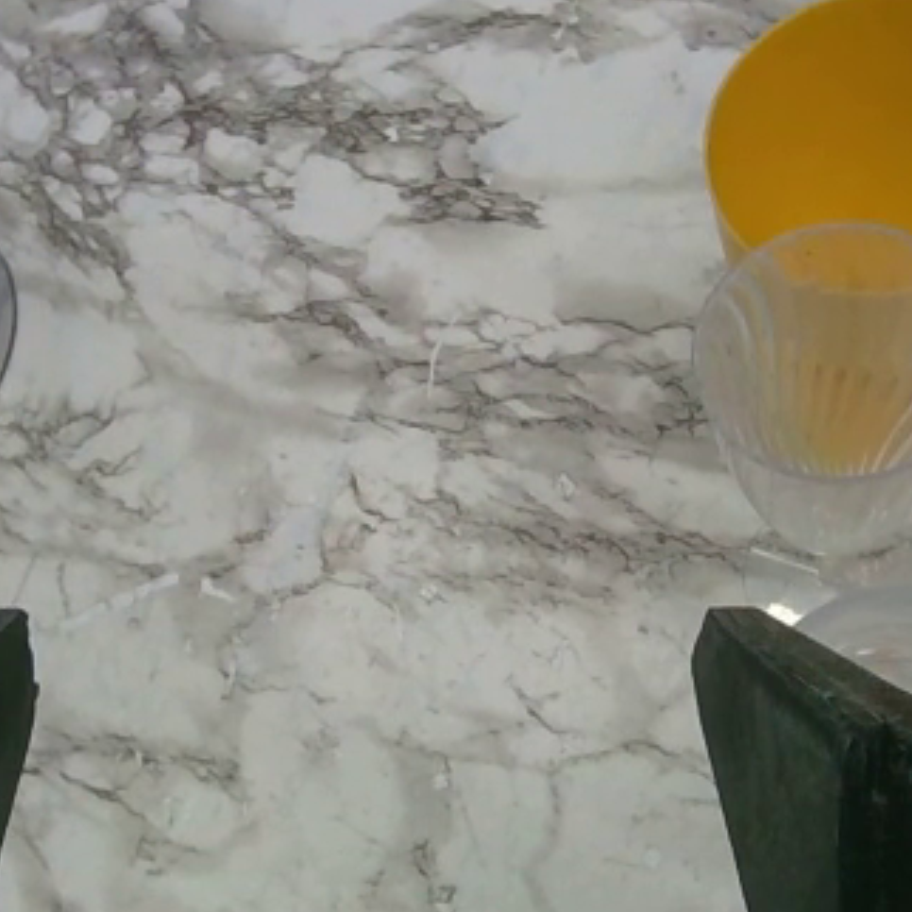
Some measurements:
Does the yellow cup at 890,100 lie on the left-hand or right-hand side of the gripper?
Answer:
right
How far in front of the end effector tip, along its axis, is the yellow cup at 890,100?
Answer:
approximately 0.177 m
